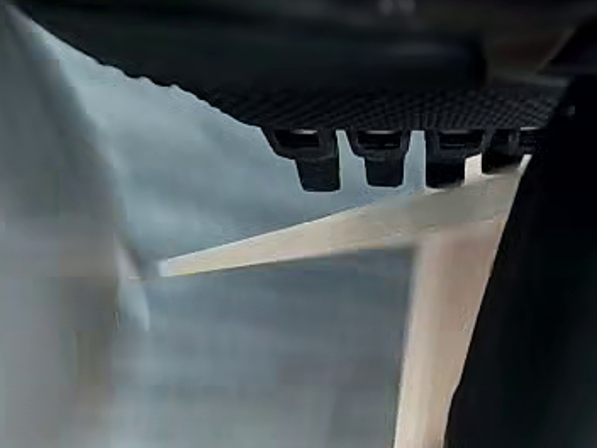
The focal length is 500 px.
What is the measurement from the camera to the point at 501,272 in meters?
0.058

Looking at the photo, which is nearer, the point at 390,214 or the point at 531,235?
the point at 531,235

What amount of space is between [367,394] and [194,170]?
1.374 feet

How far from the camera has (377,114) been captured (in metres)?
0.075

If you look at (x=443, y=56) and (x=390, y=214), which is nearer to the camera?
(x=443, y=56)

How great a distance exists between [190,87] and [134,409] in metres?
0.647

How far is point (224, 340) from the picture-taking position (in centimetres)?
69.9

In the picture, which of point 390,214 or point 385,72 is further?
point 390,214

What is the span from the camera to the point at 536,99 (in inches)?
2.42

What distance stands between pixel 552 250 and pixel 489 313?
1.4cm

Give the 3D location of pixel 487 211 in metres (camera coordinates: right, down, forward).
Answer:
(0.049, -0.004, 0.128)

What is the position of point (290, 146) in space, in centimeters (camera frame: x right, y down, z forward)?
(-0.1, -1.7, 11.7)

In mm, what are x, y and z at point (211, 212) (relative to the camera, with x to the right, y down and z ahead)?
(-109, -13, 707)

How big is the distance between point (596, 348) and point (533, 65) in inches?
1.22

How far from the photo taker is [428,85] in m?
0.061

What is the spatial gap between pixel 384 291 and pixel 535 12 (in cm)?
78.8

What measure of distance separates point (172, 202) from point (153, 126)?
9.4 centimetres

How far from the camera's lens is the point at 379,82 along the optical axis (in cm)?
6.2

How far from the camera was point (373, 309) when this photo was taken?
2.635 feet

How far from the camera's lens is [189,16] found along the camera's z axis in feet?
0.183

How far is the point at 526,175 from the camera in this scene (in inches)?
2.17
